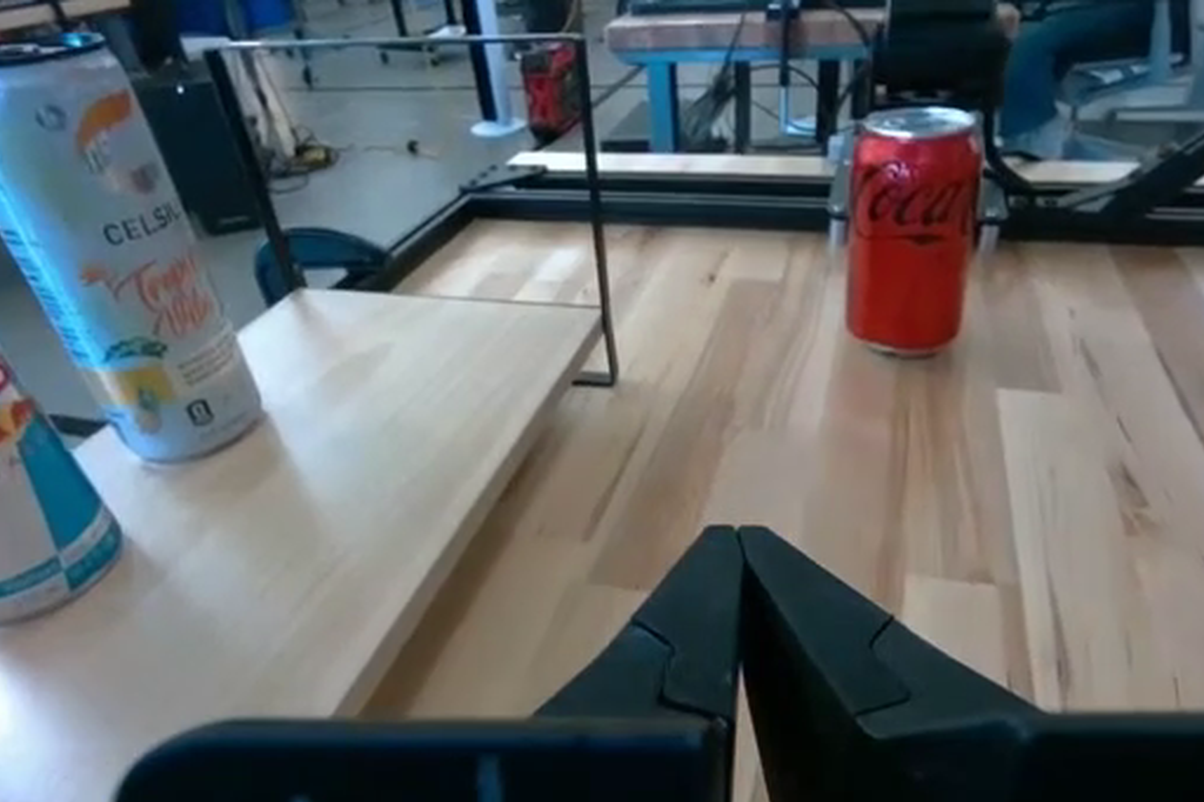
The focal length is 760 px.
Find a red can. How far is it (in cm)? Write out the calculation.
Pixel: (913, 172)
Opposite edges: (897, 354), (922, 108)
Apparent size = sqrt((922 - 897)^2 + (354 - 108)^2) = 247 px
Physical size ≈ 12.7 cm
Depth = focal length * physical size / apparent size = 760 * 12.7 / 247 = 39.1 cm
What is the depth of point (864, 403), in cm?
40.1
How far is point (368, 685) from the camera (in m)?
0.232
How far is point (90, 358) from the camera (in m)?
0.288
